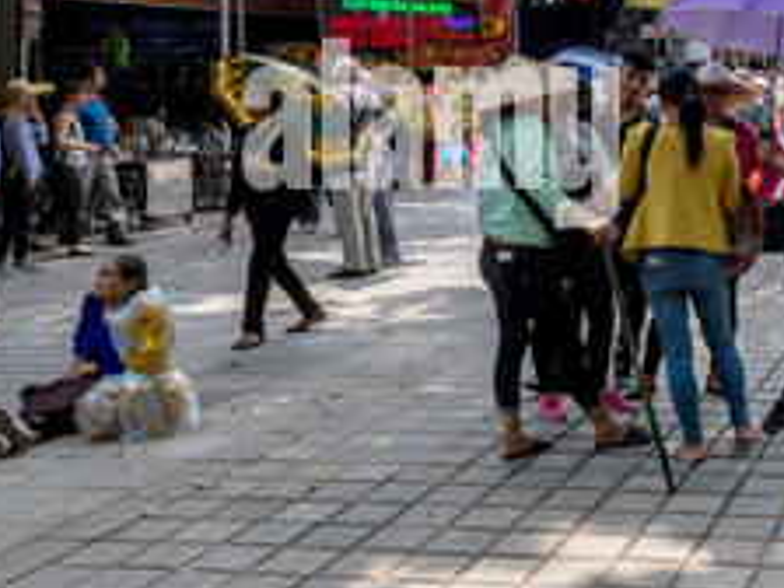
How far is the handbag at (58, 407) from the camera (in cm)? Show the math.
Opposite edges: (19, 417), (99, 376)
Actual span: about 40.6 cm
Span in pixels = sqrt((99 - 19)^2 + (417 - 376)^2) = 90 px
Focal length: about 1610 px
Depth = focal length * actual span / span in pixels = 1610 * 40.6 / 90 = 726.3 cm
